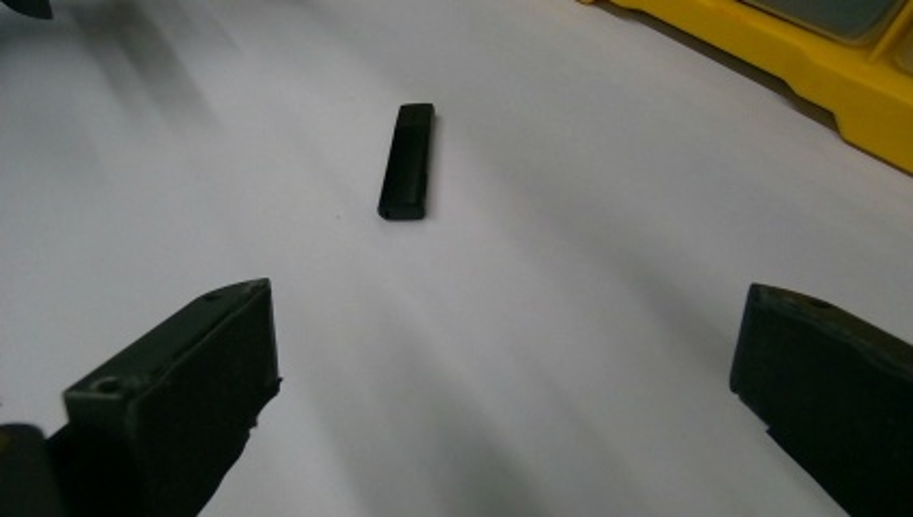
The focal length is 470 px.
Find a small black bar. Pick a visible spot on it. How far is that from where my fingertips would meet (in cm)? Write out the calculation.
Where the fingertips would meet: at (492, 285), depth ≈ 11.2 cm
Small black bar: at (401, 207), depth ≈ 18.0 cm
Ahead = object depth − fingertip depth = 18.0 − 11.2 = 6.8 cm
Right of the fingertips ≈ -3.0 cm
Down from the fingertips ≈ -2.6 cm
Distance = √(ahead² + right² + down²) = √(6.8² + (-3.0)² + (-2.6)²) = 7.9 cm
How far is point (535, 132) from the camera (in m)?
0.21
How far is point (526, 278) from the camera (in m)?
0.17
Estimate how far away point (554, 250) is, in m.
0.17
